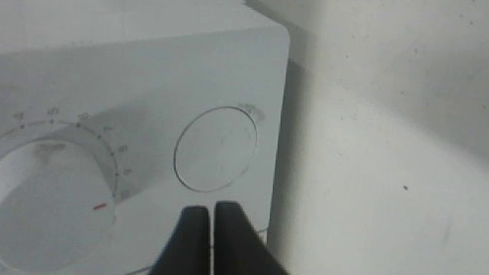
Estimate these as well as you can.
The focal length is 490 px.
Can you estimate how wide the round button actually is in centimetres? 3.4 centimeters
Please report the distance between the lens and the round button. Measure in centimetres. 17.6 centimeters
